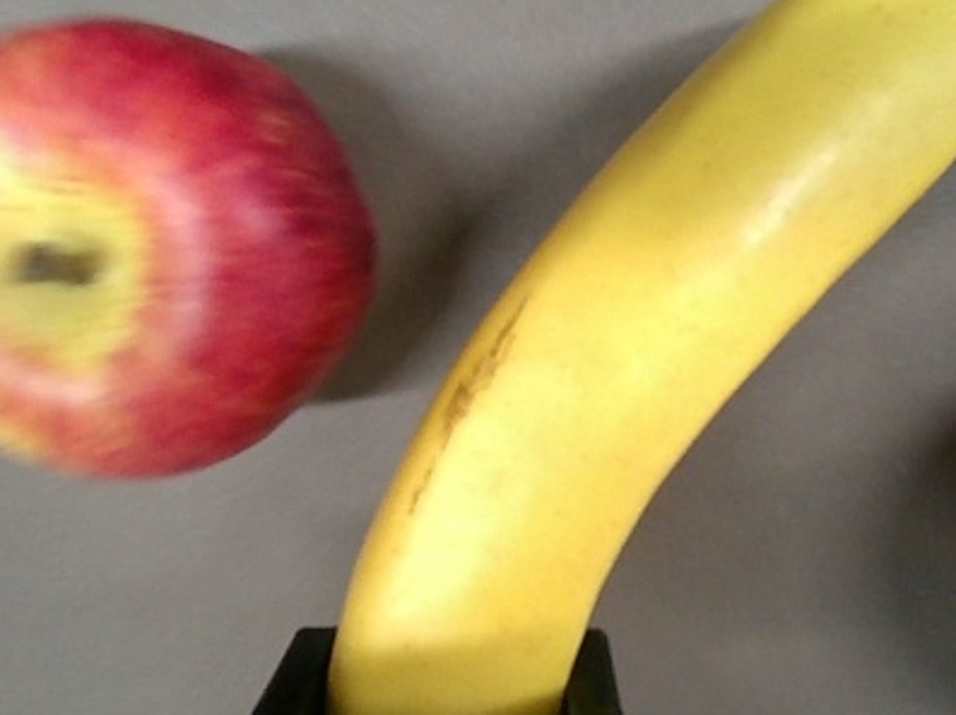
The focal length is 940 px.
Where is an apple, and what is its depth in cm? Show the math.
Position in the image: (116, 229)
Opposite edges: (115, 20), (115, 475)
Size in the image = 475 - 20 = 455 px
True size ~ 6.5 cm
Distance = focal length * true size / size in the image = 940 * 6.5 / 455 = 13.4 cm
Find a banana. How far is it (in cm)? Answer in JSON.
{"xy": [805, 136], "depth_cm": 12.5}
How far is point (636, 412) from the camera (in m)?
0.13
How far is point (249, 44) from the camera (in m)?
0.18
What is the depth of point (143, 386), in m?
0.13
